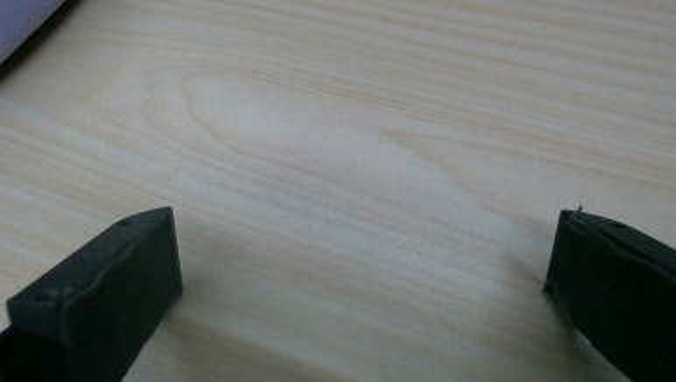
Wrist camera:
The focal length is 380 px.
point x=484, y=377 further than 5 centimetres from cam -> yes
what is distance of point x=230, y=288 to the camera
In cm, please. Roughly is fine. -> 10
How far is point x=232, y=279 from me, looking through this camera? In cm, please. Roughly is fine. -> 10
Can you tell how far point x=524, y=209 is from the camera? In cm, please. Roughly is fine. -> 11
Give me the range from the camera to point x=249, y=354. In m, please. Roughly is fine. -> 0.09
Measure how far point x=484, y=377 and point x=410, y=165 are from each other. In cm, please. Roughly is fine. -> 6
